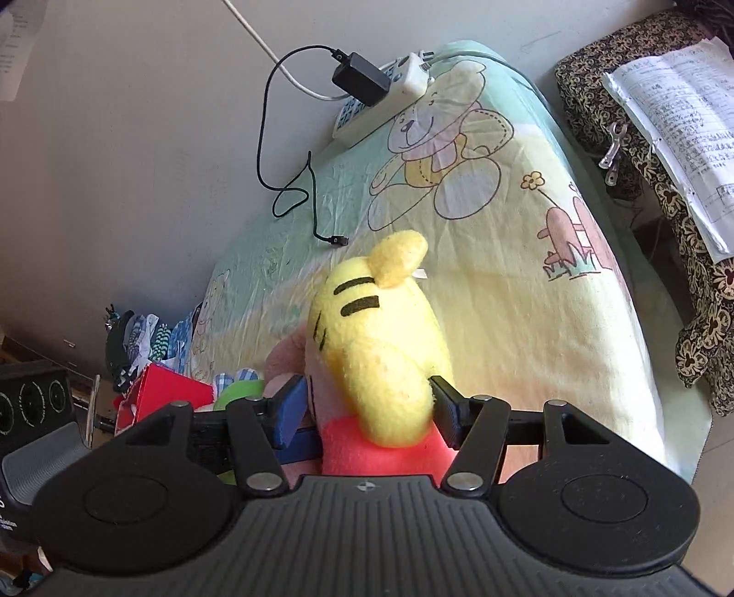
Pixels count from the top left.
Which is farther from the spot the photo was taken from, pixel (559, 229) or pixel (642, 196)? Pixel (642, 196).
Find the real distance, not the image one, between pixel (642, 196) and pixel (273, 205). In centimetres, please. 77.0 centimeters.
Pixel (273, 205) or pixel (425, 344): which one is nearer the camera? Pixel (425, 344).
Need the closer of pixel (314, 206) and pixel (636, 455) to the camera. Pixel (636, 455).
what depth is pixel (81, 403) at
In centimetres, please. 305.3 centimeters.
